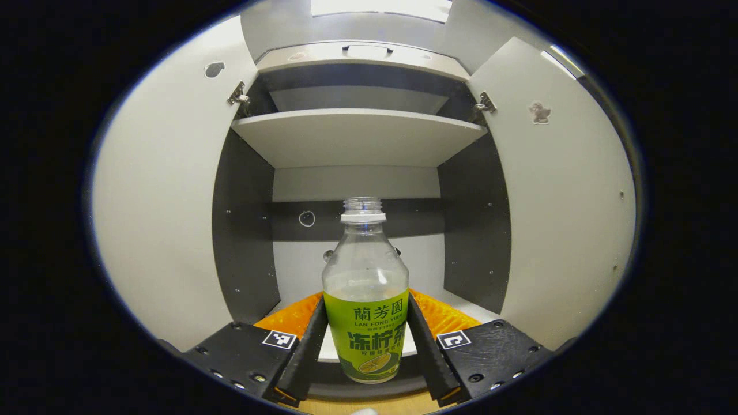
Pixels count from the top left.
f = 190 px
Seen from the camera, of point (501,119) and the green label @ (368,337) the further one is point (501,119).
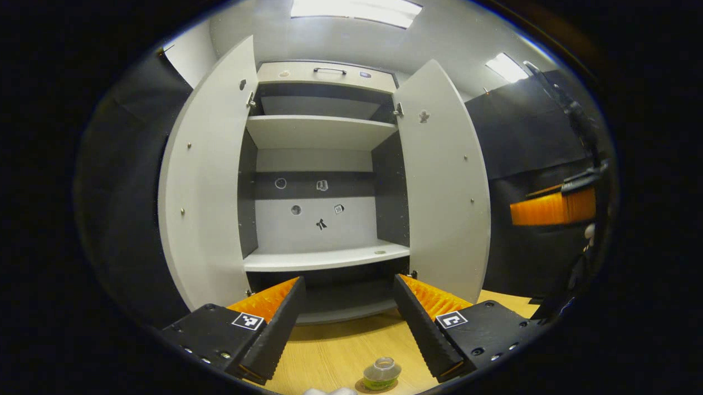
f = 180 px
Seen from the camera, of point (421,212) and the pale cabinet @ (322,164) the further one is the pale cabinet @ (322,164).
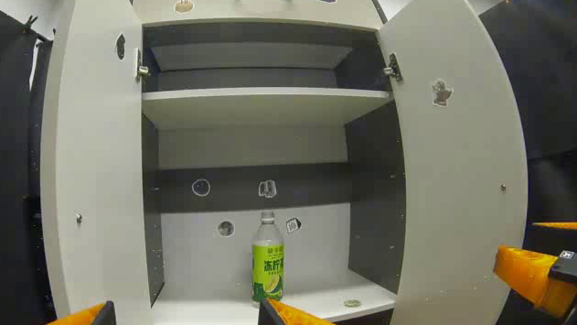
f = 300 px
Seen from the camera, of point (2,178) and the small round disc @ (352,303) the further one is point (2,178).
